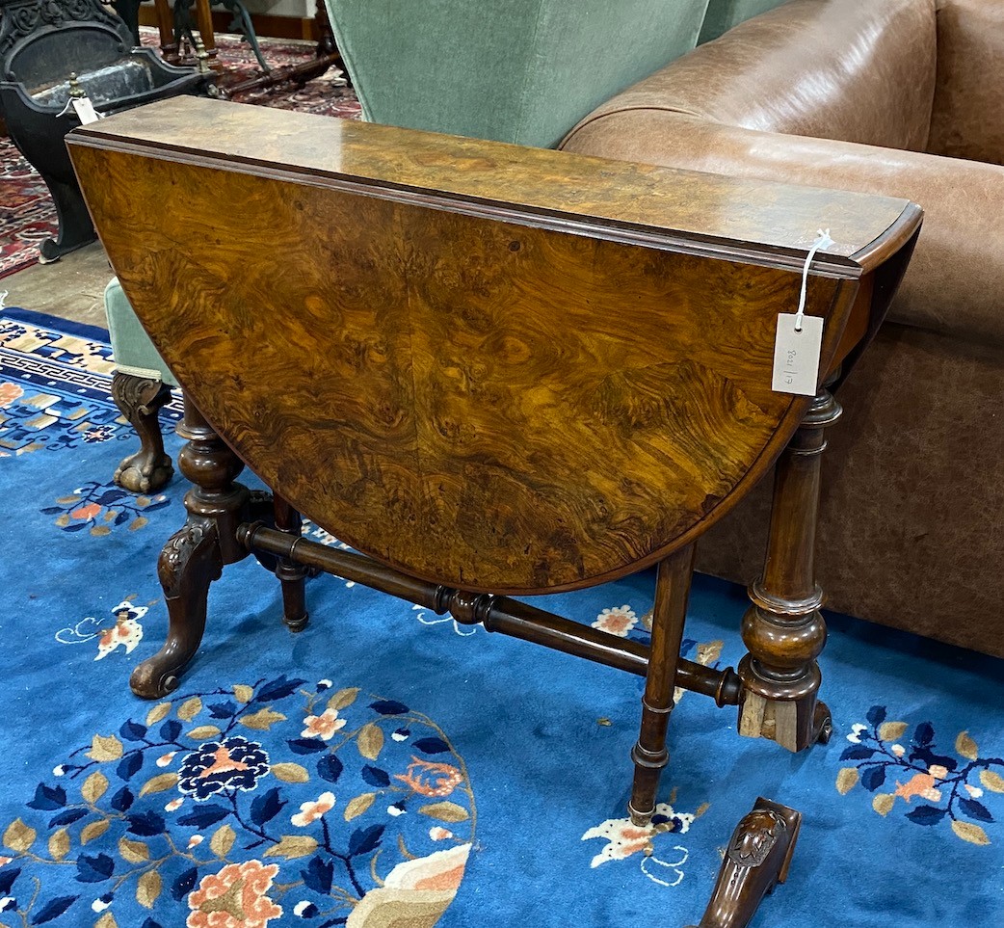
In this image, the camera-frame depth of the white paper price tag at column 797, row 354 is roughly 5 feet.
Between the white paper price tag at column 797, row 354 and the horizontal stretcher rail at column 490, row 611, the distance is 2 feet.
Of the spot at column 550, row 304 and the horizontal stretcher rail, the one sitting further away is the horizontal stretcher rail.
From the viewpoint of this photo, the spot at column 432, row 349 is 6 feet away.
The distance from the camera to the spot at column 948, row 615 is 7 feet.
